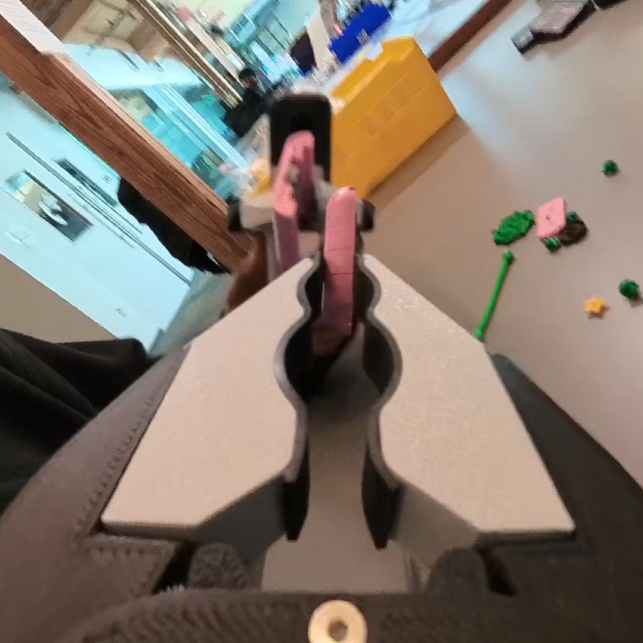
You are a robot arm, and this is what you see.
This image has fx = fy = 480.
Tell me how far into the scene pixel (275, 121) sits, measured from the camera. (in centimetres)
32.9 cm, roughly.
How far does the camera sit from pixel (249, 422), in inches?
About 3.2 in from the camera.
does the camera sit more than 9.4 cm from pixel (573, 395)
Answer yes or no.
yes
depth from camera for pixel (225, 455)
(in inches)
Looks like 3.0 in.
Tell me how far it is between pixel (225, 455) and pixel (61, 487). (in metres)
Just about 0.023 m.
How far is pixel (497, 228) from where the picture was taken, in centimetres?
Roughly 32.8 cm.
